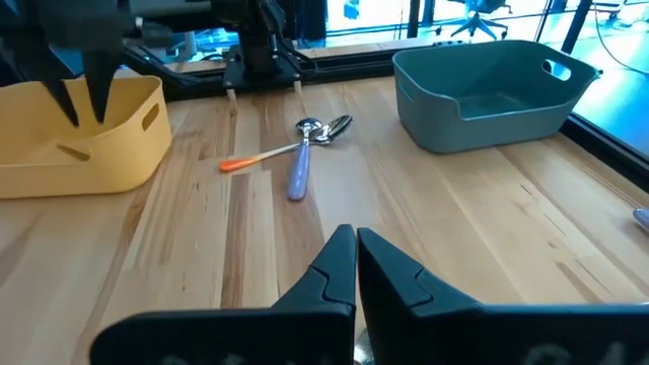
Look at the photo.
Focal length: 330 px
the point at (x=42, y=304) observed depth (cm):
25
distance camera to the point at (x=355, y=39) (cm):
315
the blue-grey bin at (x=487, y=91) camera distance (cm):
48
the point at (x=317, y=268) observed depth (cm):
7
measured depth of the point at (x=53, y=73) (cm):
30
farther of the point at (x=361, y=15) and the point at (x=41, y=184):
point at (x=361, y=15)
